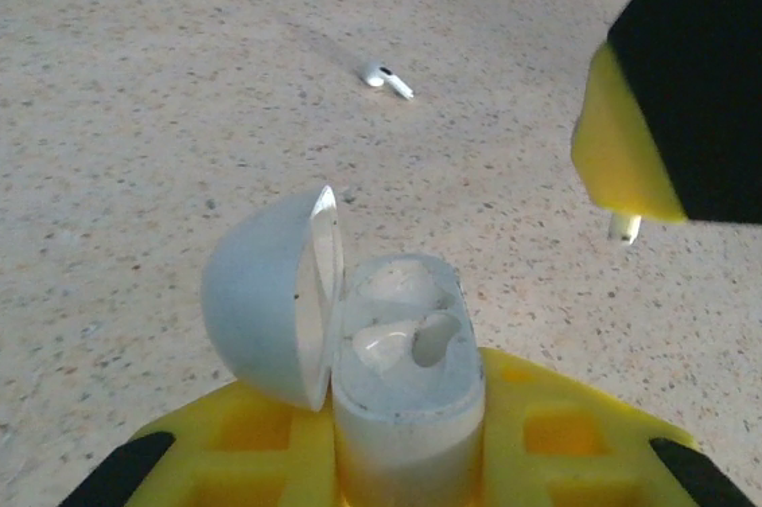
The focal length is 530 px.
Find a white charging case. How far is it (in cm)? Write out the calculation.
Location: (385, 332)
Edge pixels: (251, 218), (476, 470)
Apparent size = sqrt((476 - 251)^2 + (470 - 218)^2) = 338 px
True size ≈ 4.4 cm
Distance = focal length * true size / apparent size = 530 * 4.4 / 338 = 6.9 cm
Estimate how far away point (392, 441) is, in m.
0.060
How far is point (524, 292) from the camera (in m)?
0.247
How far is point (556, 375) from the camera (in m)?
0.075
